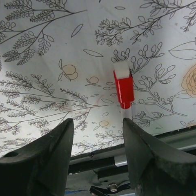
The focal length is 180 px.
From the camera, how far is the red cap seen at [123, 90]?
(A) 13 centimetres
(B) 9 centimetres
A
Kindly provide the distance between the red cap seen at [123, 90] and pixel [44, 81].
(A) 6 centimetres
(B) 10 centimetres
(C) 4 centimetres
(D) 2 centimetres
A
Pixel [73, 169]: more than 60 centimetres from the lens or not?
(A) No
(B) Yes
A
